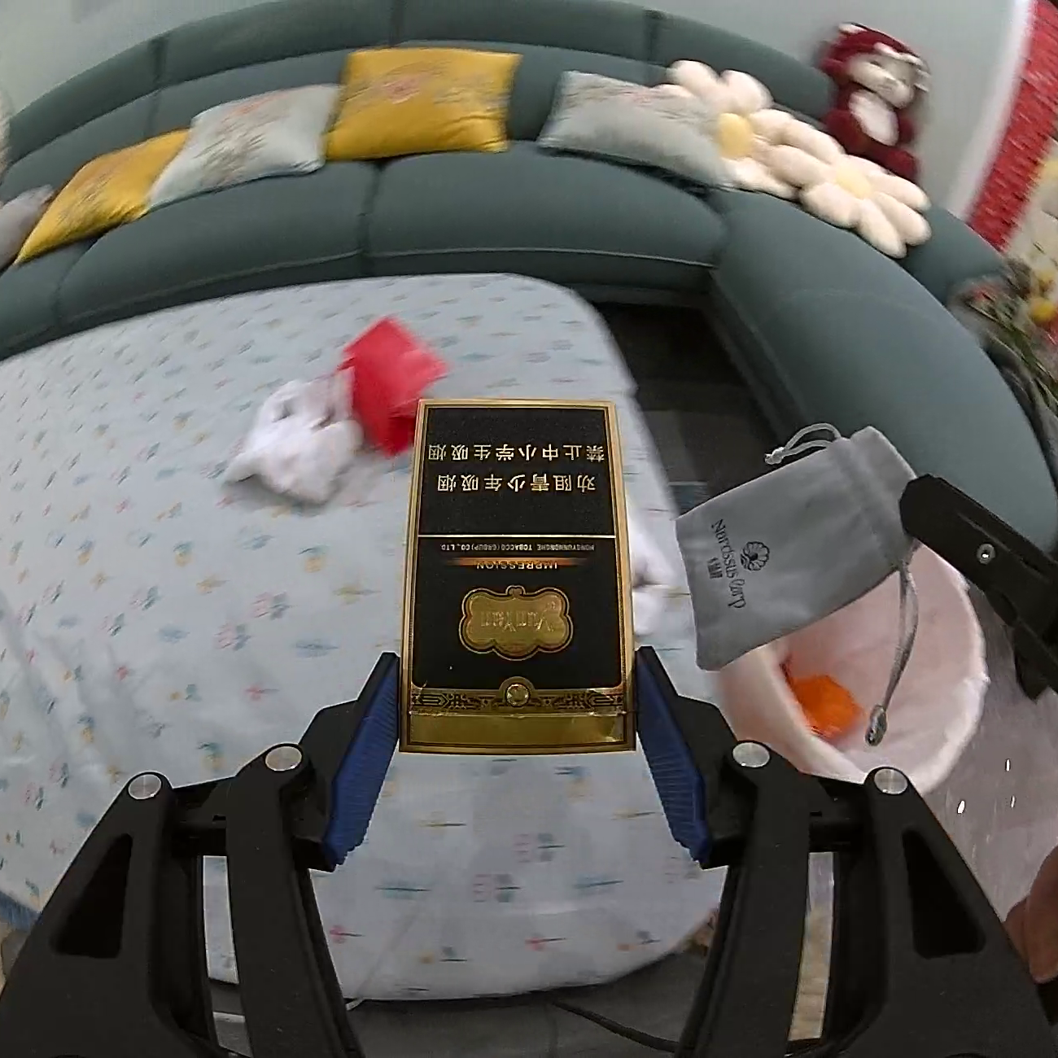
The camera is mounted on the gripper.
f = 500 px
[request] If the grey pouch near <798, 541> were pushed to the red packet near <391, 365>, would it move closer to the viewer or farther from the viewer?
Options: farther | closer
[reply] farther
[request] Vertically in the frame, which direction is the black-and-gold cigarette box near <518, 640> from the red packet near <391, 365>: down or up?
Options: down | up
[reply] down
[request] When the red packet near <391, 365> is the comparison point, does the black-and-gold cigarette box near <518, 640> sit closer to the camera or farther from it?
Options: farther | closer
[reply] closer
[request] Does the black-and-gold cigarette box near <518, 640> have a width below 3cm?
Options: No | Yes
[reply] No
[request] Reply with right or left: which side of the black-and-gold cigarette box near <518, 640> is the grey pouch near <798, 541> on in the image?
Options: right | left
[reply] right
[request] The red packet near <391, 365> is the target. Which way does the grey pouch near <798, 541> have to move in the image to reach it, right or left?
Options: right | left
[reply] left
